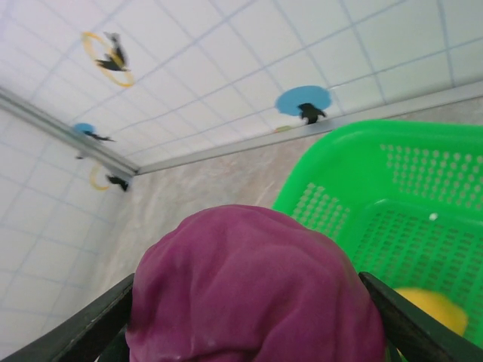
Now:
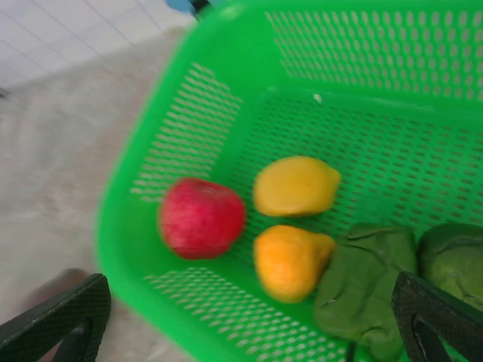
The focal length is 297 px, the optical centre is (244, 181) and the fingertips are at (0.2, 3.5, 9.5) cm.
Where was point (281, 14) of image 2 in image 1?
[397, 147]
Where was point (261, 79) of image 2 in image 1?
[371, 192]
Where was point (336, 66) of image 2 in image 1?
[455, 193]
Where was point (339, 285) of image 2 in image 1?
out of view
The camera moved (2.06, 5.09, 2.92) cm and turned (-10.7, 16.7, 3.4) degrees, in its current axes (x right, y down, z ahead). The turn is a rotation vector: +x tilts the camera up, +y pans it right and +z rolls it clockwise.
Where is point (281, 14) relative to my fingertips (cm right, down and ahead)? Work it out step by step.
In image 1: (397, 147)
Lens distortion: small
With the camera's turn undone = (397, 147) rotated by (10.7, -16.7, -3.4) degrees = (299, 89)
Parallax in y = 89 − 14 = 75 px
Pixels from centre = 89 − 181 = -92 px
Depth = (focal length × move down − pixels from centre × move ahead) ÷ parallax = (297 × 5.09 − (-92) × 2.92) ÷ 75 = (1511.73 − (-268.64)) ÷ 75 = 1780.37 ÷ 75 = 23.7 cm
Right of the camera ≈ 3.0 cm
Down from the camera ≈ -13.5 cm
From the fingertips = (right, down, depth) − fingertips = (3.0, -13.5, 23.7) − (0.2, 3.5, 9.5) = (2.8, -17.0, 14.2) cm
Between the fingers? no
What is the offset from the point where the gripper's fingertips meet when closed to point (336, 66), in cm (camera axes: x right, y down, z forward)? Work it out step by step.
In image 1: (455, 193)
Lens distortion: small
With the camera's turn undone = (455, 193) rotated by (10.7, -16.7, -3.4) degrees = (345, 130)
Parallax in y = 130 − 66 = 64 px
Pixels from centre = 130 − 181 = -51 px
Depth = (focal length × move down − pixels from centre × move ahead) ÷ parallax = (297 × 5.09 − (-51) × 2.92) ÷ 64 = (1511.73 − (-148.92)) ÷ 64 = 1660.65 ÷ 64 = 25.9 cm
Right of the camera = (x − centre x) × depth ÷ focal length = (336 − 244) × 25.9 ÷ 297 = 8.0 cm
Down from the camera = (y − centre y) × depth ÷ focal length = (66 − 181) × 25.9 ÷ 297 = -10.0 cm
From the fingertips = (right, down, depth) − fingertips = (8.0, -10.0, 25.9) − (0.2, 3.5, 9.5) = (7.8, -13.5, 16.4) cm
Between the fingers? no
